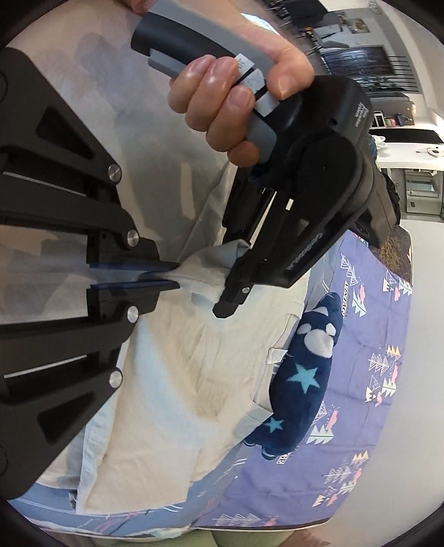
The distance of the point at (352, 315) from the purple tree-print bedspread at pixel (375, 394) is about 44.4cm.
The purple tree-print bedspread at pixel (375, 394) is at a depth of 69.9cm.
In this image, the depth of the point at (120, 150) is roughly 11.0cm.
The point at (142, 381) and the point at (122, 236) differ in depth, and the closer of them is the point at (122, 236).
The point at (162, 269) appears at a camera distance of 10.9cm.
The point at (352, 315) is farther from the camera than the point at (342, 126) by 70.9cm.
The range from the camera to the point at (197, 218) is 16.8cm.
